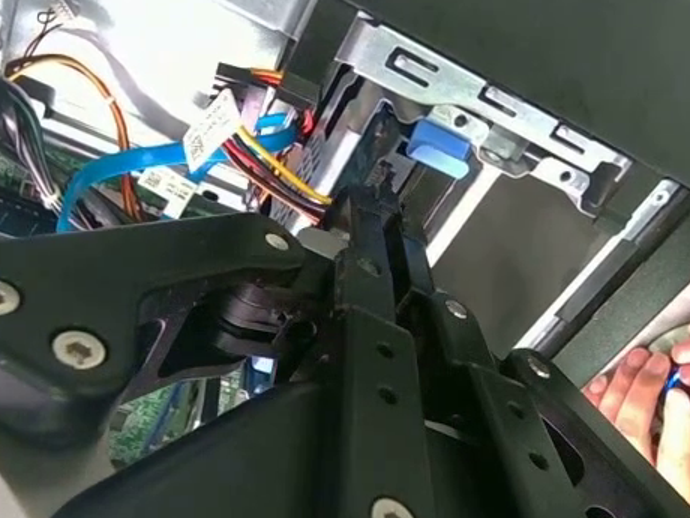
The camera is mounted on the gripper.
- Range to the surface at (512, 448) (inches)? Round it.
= 3
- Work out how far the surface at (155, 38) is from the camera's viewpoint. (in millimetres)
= 287
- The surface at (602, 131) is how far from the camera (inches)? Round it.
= 6
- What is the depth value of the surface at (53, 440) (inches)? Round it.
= 3
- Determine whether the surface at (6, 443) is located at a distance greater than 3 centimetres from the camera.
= Yes
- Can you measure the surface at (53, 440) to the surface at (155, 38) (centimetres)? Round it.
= 26
